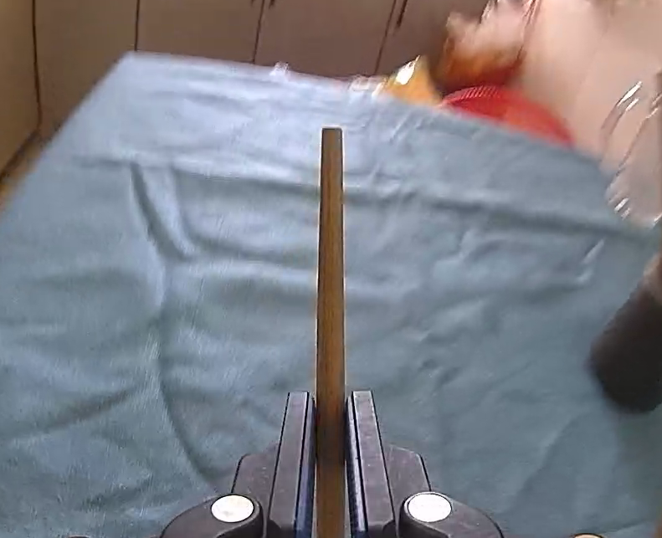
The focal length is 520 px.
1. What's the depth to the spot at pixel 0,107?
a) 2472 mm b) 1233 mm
b
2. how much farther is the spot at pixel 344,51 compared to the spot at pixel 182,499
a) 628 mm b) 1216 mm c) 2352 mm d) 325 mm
b
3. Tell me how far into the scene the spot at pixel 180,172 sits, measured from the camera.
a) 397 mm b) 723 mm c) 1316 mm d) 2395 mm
a
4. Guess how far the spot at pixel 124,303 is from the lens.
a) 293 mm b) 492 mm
a
